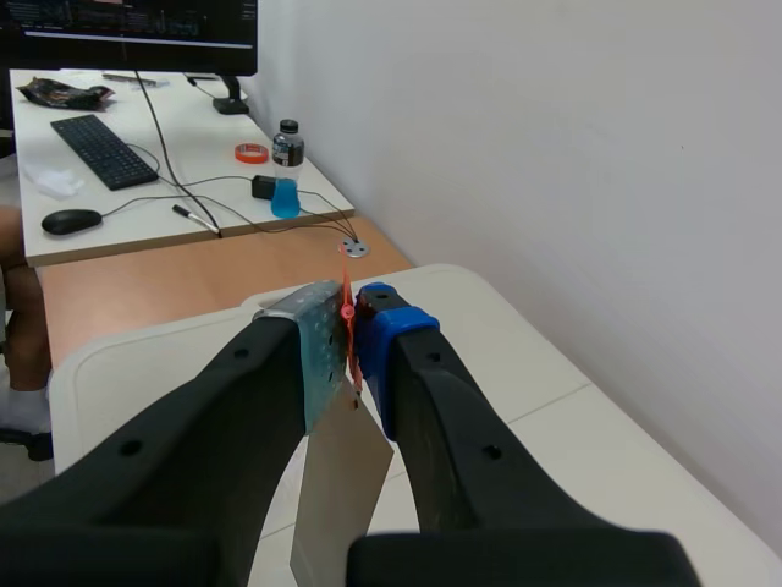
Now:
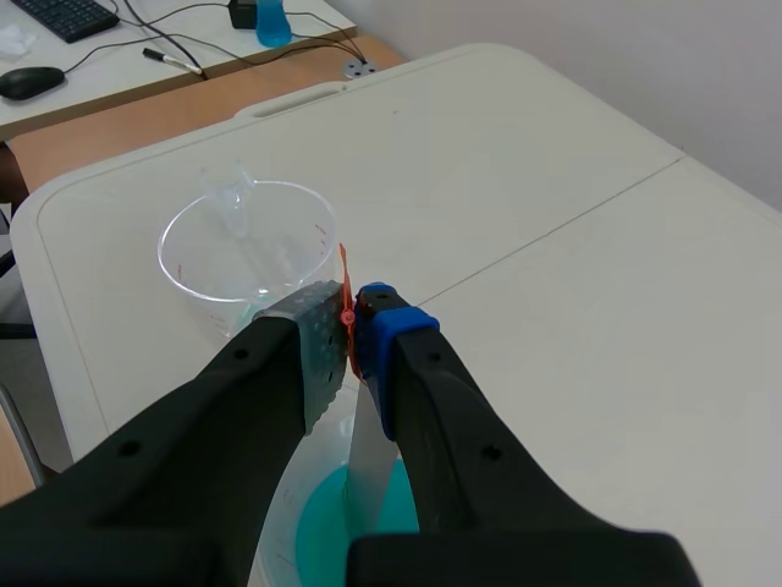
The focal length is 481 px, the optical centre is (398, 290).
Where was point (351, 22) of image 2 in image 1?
[350, 205]
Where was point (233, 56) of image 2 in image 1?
[248, 222]
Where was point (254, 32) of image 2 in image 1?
[269, 203]
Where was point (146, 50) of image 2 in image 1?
[175, 206]
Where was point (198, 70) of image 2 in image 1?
[216, 229]
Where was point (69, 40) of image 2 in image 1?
[112, 188]
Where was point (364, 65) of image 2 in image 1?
[356, 244]
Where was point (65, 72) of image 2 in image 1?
[103, 216]
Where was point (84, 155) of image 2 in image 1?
[103, 291]
